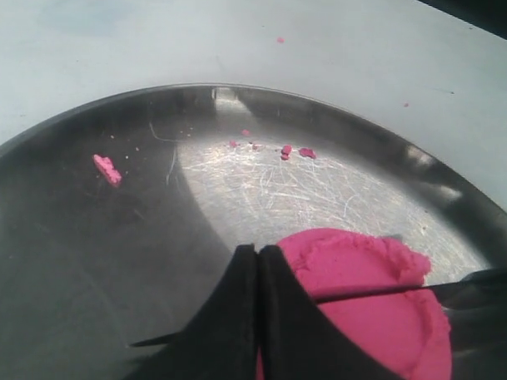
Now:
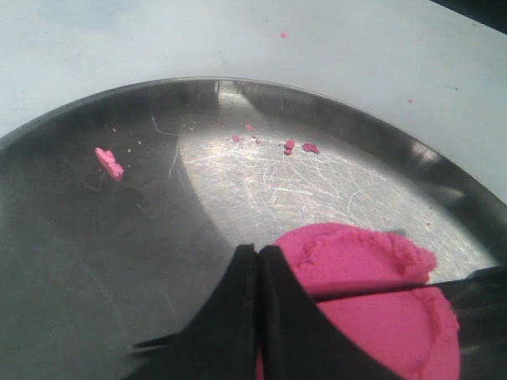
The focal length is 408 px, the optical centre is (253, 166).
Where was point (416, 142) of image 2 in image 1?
[411, 146]
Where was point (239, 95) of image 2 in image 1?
[236, 101]
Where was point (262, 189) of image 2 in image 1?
[259, 194]
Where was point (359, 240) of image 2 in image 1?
[354, 245]
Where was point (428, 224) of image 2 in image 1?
[423, 228]
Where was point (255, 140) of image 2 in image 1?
[252, 146]
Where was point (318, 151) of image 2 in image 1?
[314, 156]
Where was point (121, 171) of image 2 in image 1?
[118, 178]
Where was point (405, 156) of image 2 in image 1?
[400, 160]
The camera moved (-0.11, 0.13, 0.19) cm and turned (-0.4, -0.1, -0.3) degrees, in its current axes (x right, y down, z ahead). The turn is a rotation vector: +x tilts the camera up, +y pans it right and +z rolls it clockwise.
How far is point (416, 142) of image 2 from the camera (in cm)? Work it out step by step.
Same point in image 1: (411, 146)
Lens distortion: small
With the camera's turn undone = (411, 146) rotated by (0.4, 0.1, 0.3) degrees = (412, 144)
Disparity in x = 412 − 416 = -4 px, too small to triangulate
Depth ≈ 23.3 cm
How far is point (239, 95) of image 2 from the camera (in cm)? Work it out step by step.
Same point in image 1: (236, 101)
Lens distortion: small
With the camera's turn undone = (236, 101) rotated by (0.4, 0.1, 0.3) degrees = (237, 98)
Disparity in y = 98 − 95 = 3 px, too small to triangulate
Depth ≈ 21.4 cm
